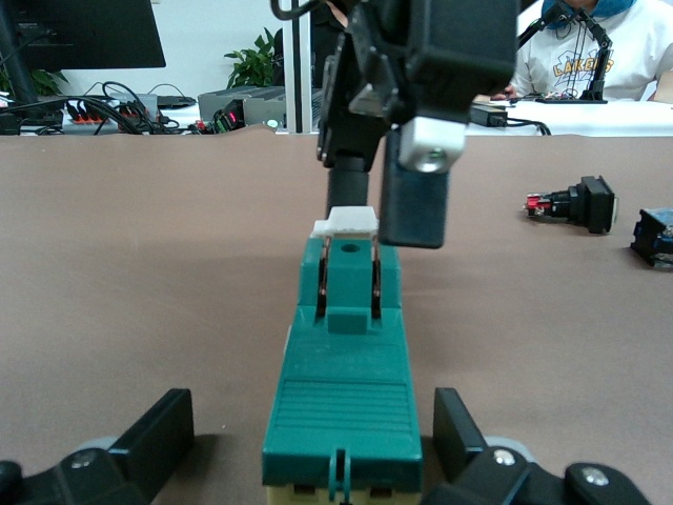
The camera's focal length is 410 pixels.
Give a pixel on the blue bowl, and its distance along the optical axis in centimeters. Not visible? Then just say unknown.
unknown
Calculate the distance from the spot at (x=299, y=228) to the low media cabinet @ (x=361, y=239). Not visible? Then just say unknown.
unknown
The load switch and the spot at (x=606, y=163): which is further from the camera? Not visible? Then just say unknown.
The spot at (x=606, y=163).
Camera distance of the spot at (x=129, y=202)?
37.6 cm.
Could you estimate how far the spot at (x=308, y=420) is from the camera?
11.8 cm.
